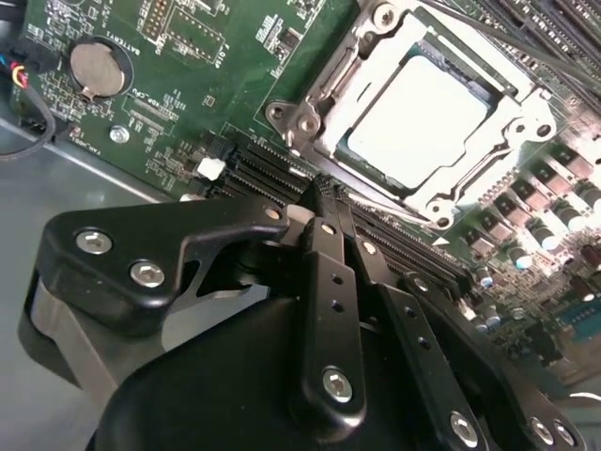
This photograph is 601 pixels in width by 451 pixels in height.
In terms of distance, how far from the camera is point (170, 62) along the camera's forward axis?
0.468 ft

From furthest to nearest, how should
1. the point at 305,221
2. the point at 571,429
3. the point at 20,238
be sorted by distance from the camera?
the point at 20,238, the point at 305,221, the point at 571,429

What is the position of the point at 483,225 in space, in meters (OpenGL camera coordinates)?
(0.089, -0.001, -0.178)

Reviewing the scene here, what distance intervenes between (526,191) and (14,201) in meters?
0.209

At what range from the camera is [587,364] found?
0.199 meters

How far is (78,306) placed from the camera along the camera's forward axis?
68 millimetres

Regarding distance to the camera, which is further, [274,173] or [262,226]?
[274,173]

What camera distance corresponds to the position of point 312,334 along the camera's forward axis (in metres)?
0.071

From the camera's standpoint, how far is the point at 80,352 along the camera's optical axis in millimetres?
66

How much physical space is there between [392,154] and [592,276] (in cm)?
13.5

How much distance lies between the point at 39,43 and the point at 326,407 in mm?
164

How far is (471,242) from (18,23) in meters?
0.219

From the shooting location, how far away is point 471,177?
15.9cm

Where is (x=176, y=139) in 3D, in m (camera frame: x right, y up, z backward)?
(-0.053, 0.036, -0.161)

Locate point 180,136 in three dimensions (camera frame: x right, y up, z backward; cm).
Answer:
(-5.1, 3.8, -16.0)

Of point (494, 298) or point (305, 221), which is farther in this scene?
point (494, 298)

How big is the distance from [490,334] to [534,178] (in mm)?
107

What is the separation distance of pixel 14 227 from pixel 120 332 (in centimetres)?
11.0

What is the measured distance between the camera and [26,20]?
0.137 metres

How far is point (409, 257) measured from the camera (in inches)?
7.56

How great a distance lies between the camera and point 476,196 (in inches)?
6.70

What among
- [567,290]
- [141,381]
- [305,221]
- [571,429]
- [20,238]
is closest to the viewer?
[141,381]

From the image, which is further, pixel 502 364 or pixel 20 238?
pixel 20 238
